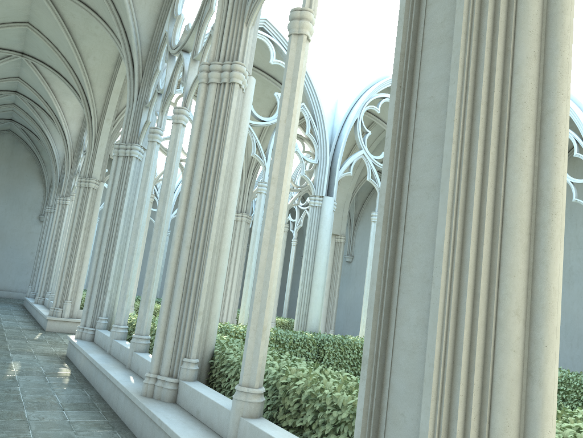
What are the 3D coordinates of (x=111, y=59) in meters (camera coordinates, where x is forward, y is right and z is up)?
(13.23, -4.72, 4.17)

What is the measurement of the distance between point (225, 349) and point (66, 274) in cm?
929

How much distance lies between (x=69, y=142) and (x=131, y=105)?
29.3 feet

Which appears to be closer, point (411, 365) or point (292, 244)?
point (411, 365)

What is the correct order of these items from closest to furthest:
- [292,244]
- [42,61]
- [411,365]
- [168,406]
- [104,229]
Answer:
[411,365], [168,406], [104,229], [42,61], [292,244]

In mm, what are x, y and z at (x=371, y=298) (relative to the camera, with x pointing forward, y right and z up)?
(2480, 393, -390)

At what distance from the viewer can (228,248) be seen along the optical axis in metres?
5.72

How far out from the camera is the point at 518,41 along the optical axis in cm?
226

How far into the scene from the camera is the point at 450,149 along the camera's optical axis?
7.31 feet

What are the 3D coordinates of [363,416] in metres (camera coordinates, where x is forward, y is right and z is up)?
(2.37, 0.34, -0.92)

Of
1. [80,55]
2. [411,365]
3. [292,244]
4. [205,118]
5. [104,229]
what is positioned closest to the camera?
[411,365]

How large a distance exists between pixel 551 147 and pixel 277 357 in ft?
12.2

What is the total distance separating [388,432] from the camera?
2318 millimetres

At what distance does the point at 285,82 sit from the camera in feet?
14.4

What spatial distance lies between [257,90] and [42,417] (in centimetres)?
1137

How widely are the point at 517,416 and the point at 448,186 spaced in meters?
0.96

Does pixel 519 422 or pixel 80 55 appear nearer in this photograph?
pixel 519 422

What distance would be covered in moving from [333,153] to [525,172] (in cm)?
1049

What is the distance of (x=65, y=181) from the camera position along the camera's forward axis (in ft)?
58.4

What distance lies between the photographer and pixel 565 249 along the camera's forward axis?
15118mm

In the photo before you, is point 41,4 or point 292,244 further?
point 292,244

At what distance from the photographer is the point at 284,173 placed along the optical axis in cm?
424

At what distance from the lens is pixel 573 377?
910 centimetres
